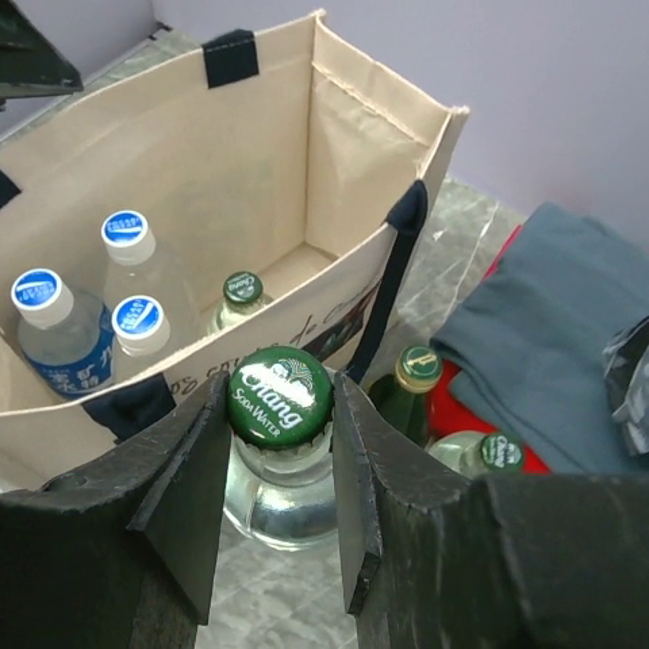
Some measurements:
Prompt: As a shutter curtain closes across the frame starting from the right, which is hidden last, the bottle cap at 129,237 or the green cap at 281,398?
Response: The bottle cap

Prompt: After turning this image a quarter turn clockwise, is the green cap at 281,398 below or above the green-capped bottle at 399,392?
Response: Above

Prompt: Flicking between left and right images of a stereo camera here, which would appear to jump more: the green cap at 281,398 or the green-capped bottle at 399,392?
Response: The green cap

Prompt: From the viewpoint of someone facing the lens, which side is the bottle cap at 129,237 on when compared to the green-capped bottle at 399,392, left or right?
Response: Right

